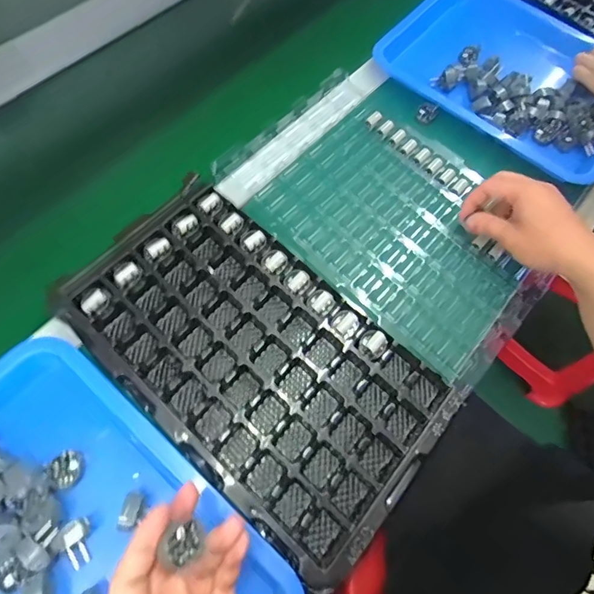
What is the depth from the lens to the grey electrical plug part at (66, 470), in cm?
38.7
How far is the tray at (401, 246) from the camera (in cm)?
52.8
